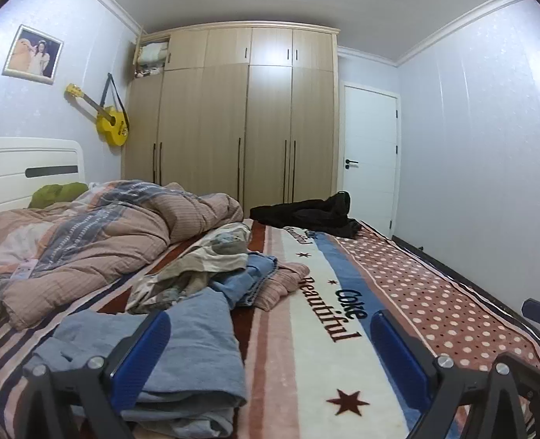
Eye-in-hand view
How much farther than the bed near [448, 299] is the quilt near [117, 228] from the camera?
Around 9 in.
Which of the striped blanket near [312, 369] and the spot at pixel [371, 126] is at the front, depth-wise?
The striped blanket near [312, 369].
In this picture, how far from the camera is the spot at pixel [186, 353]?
Around 9 in.
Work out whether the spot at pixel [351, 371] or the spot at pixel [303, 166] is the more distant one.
The spot at pixel [303, 166].
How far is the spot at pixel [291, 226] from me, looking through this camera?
Around 49 in.
